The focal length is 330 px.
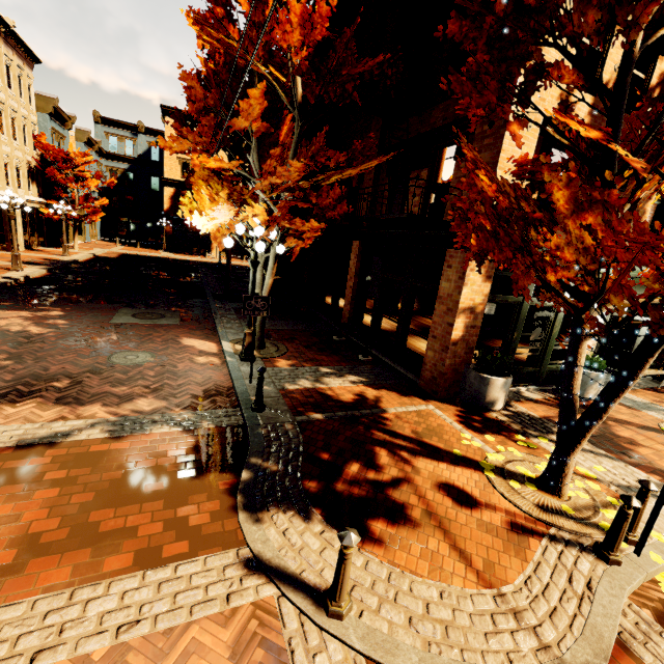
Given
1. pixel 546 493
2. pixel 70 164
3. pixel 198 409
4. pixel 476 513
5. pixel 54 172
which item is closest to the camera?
pixel 476 513

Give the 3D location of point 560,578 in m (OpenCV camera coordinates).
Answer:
(2.59, 2.79, 3.77)

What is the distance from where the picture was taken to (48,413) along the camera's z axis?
5633mm

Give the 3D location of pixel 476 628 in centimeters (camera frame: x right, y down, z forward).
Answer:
(138, 283, 317)

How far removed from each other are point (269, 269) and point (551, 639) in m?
8.25

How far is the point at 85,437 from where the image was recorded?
5.15 meters

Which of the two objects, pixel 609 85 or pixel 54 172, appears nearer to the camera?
pixel 609 85

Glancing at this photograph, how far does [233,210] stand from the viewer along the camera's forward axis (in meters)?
6.85

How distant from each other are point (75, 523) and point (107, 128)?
54.9 meters

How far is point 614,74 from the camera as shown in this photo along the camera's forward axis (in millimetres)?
7516

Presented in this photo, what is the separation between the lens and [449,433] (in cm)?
654

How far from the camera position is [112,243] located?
41.0 metres

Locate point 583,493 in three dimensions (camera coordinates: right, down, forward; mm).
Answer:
(3943, 2528, 5203)

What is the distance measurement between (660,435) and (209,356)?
11.3 m

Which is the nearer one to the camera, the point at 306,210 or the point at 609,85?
the point at 609,85

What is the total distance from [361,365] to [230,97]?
38.8 ft

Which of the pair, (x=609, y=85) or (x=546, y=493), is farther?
(x=609, y=85)

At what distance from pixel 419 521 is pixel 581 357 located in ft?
10.8

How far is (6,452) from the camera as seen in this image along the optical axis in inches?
182

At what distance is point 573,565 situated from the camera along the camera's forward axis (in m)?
3.91

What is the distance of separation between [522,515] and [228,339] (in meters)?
8.43

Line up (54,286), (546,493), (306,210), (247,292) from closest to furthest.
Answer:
(546,493) → (54,286) → (306,210) → (247,292)

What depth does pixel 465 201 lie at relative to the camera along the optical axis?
484 centimetres
